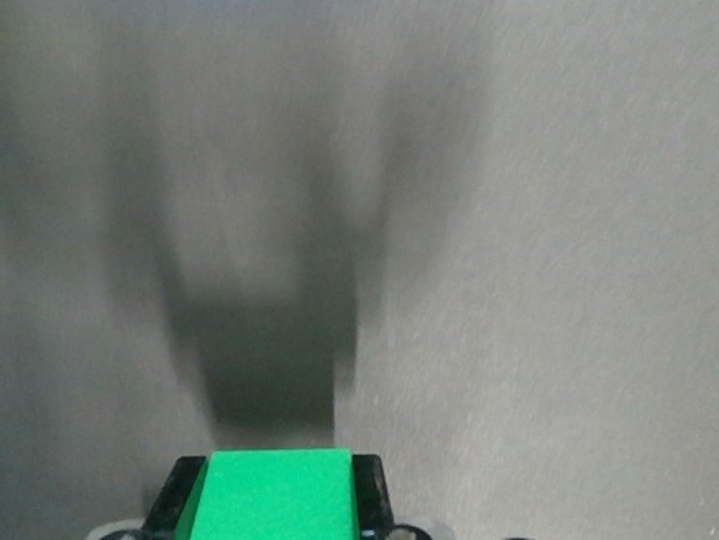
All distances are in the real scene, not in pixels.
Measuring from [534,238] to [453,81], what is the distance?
0.147 feet

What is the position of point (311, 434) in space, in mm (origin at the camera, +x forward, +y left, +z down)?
(185, 14, 48)

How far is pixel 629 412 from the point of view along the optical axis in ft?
0.602

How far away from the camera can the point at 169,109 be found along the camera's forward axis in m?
0.153

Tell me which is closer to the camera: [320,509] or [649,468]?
[320,509]

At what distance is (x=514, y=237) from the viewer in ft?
0.542

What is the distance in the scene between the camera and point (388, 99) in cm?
15.3

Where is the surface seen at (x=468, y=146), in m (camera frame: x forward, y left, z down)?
(0.157, -0.026, -0.030)

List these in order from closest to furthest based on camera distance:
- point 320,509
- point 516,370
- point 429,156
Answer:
point 320,509, point 429,156, point 516,370

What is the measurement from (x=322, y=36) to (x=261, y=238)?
0.052m

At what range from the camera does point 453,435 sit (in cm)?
18.6

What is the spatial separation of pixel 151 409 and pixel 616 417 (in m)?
0.134

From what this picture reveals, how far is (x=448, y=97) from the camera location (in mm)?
153

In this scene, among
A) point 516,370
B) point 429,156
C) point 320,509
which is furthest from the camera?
point 516,370

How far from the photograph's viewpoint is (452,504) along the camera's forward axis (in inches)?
7.66

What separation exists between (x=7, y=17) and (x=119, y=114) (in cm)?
3.3

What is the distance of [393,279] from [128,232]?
71 millimetres

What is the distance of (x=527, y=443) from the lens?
0.187 meters

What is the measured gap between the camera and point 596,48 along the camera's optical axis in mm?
150

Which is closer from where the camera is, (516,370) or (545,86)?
(545,86)

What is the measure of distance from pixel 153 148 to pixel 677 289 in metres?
0.140

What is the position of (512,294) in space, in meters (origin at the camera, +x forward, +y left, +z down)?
(0.171, -0.040, 0.007)

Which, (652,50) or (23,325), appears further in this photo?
(23,325)
